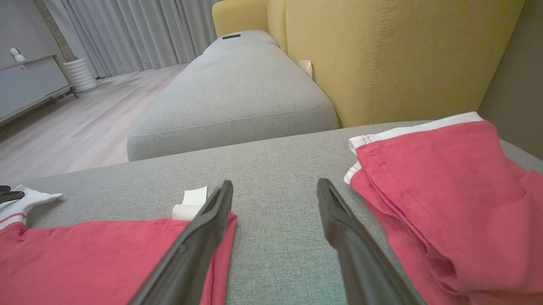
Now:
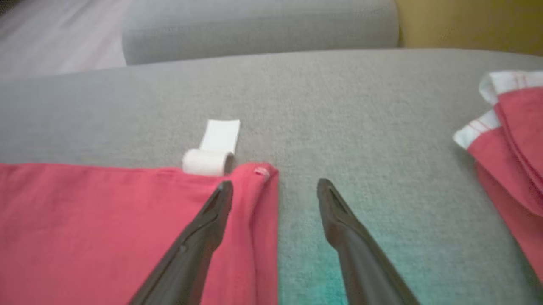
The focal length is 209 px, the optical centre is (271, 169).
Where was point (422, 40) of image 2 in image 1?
[353, 122]
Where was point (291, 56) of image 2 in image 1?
[249, 144]
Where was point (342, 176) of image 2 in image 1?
[272, 213]
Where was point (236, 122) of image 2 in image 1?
[205, 187]
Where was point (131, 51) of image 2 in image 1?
[134, 152]
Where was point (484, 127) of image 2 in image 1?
[356, 169]
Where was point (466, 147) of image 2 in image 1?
[349, 183]
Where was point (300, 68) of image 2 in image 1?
[253, 151]
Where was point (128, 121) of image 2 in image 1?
[128, 196]
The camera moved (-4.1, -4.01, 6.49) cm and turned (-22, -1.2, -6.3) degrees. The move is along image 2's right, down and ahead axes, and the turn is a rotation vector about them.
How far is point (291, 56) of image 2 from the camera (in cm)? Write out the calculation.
Same point in image 1: (249, 144)
Lens distortion: small
Corrected for the turn = (249, 144) rotated by (22, 1.2, 6.3) degrees = (259, 52)
Disparity in x = 259 - 291 = -32 px
Pixels from centre = 259 - 271 = -12 px
Depth = (focal length * move right - pixels from centre * move ahead) / disparity = (209 * (-4.1) - (-12) * 6.49) / (-32) = (-856.9 - (-77.88)) / (-32) = -779.02 / (-32) = 24.3 cm
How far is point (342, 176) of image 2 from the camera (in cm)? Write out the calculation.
Same point in image 1: (272, 213)
Lens distortion: small
Corrected for the turn = (272, 213) rotated by (22, 1.2, 6.3) degrees = (276, 132)
Disparity in x = 276 - 342 = -66 px
Pixels from centre = 276 - 271 = 5 px
Depth = (focal length * move right - pixels from centre * move ahead) / disparity = (209 * (-4.1) - 5 * 6.49) / (-66) = (-856.9 - 32.45) / (-66) = -889.35 / (-66) = 13.5 cm
